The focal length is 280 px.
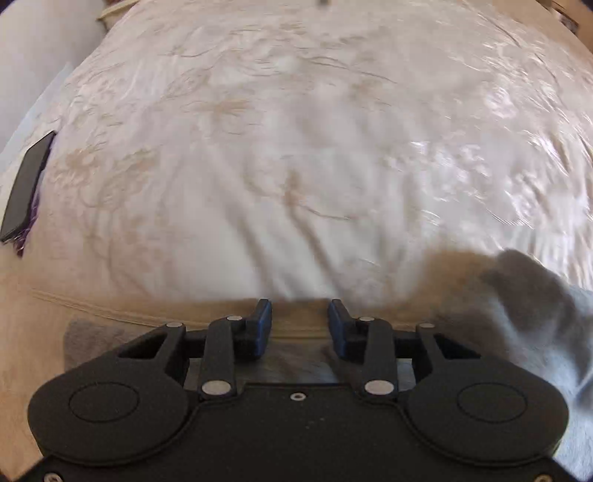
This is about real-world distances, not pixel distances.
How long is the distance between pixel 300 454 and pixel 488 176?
23.0 centimetres

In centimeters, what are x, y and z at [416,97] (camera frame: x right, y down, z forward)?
(10.8, -13.8, 21.3)

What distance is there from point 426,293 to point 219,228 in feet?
0.434

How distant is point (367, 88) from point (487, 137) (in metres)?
0.122

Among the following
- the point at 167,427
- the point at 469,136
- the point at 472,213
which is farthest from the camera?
the point at 469,136

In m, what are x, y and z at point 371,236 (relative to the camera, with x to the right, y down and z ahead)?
(0.044, -0.005, 0.163)

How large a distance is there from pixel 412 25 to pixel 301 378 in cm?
45.8

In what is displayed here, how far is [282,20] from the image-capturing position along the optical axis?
11.13 inches

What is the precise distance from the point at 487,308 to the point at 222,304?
0.160m

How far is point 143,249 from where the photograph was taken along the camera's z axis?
0.162 metres

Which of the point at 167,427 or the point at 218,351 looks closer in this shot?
the point at 167,427

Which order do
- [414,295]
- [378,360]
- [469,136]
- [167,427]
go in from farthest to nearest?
[469,136]
[414,295]
[378,360]
[167,427]

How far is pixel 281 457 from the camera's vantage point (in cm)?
4.1

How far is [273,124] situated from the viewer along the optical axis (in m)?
0.199

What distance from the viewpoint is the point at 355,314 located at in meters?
0.145

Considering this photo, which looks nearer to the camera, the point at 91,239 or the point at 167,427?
the point at 167,427

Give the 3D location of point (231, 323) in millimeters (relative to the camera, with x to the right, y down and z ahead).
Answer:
(-27, 31, 103)

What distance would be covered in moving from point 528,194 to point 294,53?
0.270 m

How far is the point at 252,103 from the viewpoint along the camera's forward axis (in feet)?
0.689

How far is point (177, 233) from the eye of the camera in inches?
6.51

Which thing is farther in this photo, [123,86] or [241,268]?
[123,86]

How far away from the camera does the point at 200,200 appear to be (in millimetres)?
174

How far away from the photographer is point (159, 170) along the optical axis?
0.609ft
